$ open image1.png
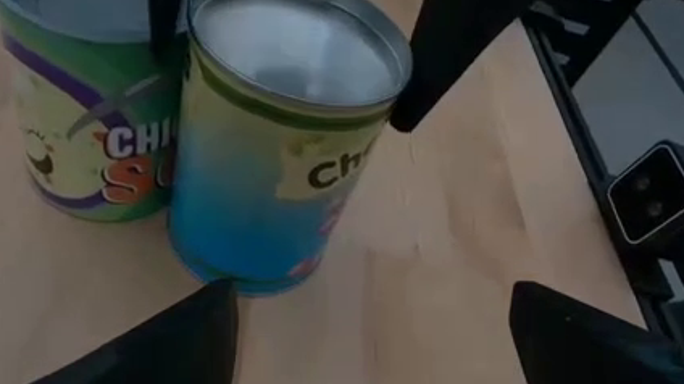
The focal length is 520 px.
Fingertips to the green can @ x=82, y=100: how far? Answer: 11.8 cm.
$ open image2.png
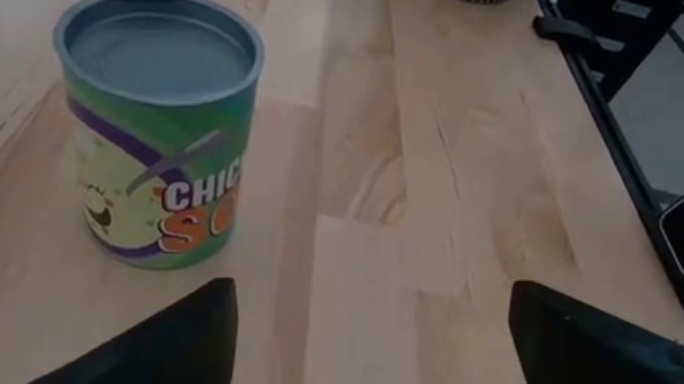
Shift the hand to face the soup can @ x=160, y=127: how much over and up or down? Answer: Left by 6.3 cm; up by 2.8 cm.
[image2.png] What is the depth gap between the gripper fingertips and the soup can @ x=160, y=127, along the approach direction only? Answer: 6.0 cm.
